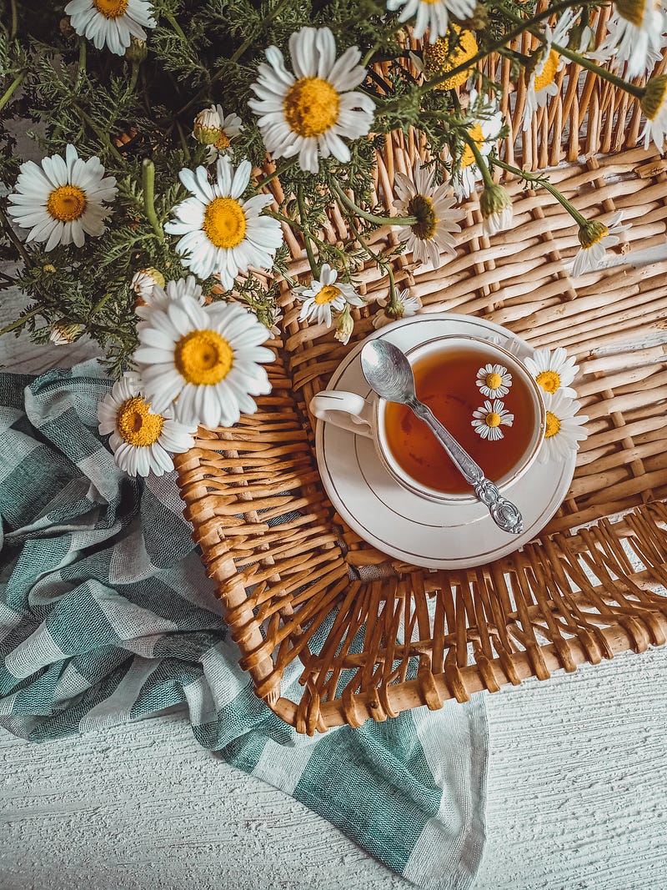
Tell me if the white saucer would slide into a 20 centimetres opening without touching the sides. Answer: yes
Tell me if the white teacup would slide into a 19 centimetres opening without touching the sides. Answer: yes
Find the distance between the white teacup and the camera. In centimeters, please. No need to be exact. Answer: 54 centimetres
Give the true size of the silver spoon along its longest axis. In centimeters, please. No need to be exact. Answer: 13 centimetres
